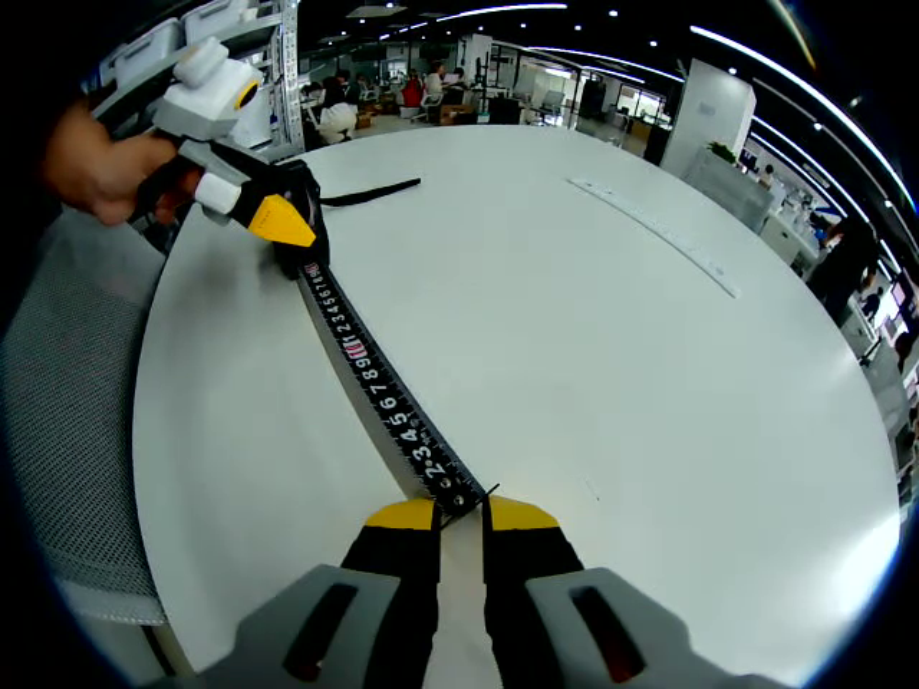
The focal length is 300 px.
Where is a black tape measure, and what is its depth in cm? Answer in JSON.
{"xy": [451, 484], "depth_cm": 11.6}
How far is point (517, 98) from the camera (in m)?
3.833
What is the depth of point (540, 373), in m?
0.172
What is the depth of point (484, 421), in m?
0.152
